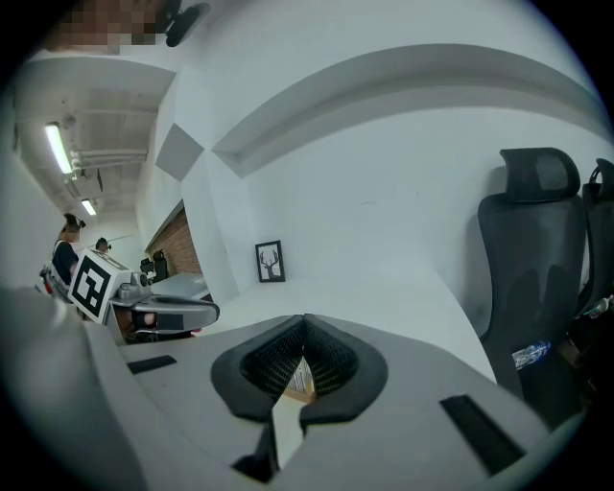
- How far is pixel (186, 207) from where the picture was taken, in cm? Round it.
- Roughly 70 cm.
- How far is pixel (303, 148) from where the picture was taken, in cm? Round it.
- Roughly 50 cm.
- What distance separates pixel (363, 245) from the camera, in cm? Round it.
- Roughly 51 cm.
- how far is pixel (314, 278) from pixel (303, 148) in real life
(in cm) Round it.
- Roughly 54 cm.
